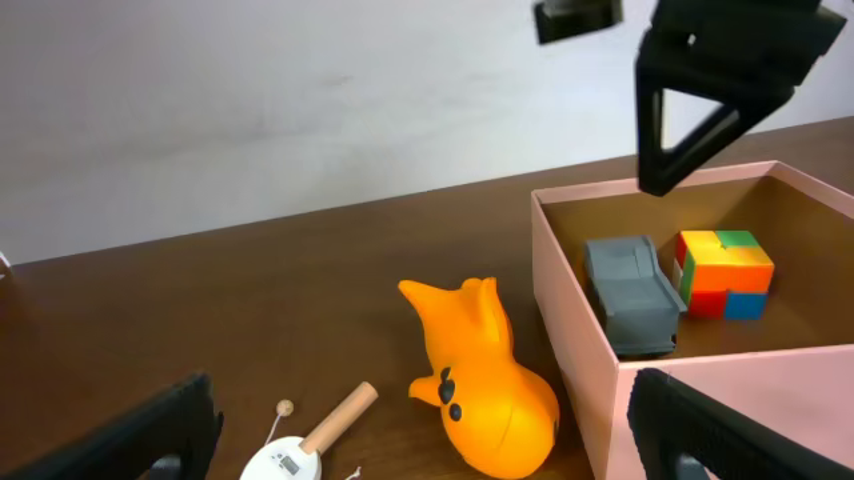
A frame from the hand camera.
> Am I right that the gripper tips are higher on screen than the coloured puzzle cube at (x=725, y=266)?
no
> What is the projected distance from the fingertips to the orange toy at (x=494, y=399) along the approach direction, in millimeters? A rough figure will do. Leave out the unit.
94
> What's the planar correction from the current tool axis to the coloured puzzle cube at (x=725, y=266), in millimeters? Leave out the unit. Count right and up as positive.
212, -78
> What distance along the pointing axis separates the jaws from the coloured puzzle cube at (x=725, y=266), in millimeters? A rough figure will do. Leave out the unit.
197
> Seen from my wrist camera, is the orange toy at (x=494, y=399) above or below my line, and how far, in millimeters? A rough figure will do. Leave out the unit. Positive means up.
-99
